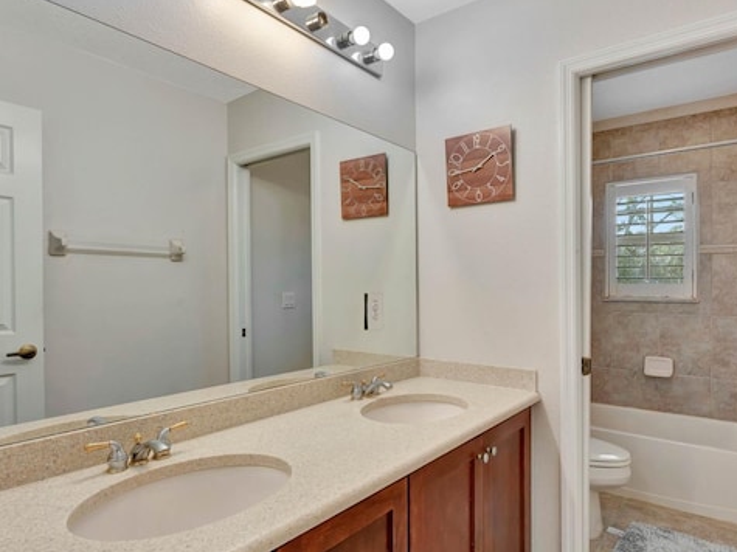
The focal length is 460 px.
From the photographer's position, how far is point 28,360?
1061mm

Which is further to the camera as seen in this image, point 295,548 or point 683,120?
point 683,120

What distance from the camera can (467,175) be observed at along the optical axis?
1.96 m

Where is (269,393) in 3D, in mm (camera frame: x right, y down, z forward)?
(-323, 385, 1496)

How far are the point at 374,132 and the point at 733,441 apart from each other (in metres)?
2.80

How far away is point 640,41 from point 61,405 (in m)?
2.07

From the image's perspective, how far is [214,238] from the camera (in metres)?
1.43

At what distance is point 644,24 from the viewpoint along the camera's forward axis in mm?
1577

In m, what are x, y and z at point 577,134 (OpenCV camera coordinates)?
(0.80, -0.54, 1.73)

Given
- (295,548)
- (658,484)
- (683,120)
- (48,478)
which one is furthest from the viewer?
(683,120)

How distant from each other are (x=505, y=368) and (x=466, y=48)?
1.39m

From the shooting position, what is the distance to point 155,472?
1.05 metres

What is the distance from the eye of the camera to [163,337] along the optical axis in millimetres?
1305

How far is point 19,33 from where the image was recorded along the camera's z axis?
1061mm

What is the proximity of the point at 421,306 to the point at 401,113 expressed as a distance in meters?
0.89

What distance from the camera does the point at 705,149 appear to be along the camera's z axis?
2.79 meters

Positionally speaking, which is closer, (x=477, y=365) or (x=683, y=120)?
(x=477, y=365)

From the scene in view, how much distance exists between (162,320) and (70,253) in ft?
0.96

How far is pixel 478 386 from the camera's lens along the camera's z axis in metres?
1.88

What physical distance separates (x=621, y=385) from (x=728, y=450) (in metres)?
0.71

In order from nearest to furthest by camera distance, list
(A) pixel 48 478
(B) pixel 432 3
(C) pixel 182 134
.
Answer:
(A) pixel 48 478 → (C) pixel 182 134 → (B) pixel 432 3

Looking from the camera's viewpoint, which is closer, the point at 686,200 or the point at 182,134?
the point at 182,134

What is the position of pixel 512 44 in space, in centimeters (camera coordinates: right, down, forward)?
(59, -95, 187)
